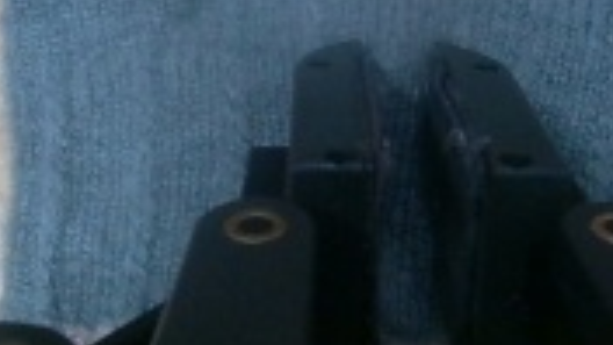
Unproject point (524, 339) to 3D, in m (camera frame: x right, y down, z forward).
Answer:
(0.022, 0.016, 0.077)

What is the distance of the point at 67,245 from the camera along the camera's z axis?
9.5cm

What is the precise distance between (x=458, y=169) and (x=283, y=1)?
35 millimetres

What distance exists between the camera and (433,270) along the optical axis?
0.298ft

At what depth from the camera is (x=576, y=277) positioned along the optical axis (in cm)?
6.6

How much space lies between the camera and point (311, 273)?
6.5cm

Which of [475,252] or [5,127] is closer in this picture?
[475,252]

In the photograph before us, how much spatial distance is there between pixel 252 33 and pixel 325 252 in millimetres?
36

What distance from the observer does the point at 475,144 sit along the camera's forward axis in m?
0.077

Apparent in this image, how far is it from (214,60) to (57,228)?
2.8 centimetres

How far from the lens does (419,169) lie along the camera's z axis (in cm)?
9.3

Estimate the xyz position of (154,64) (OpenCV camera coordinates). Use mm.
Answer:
(-19, -14, 95)

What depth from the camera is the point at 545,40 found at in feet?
0.321

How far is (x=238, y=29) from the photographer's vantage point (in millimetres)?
97

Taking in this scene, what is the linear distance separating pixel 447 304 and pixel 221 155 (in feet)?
0.107

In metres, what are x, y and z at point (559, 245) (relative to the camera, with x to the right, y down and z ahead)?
(0.023, 0.007, 0.070)

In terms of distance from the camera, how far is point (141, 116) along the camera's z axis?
0.095 m
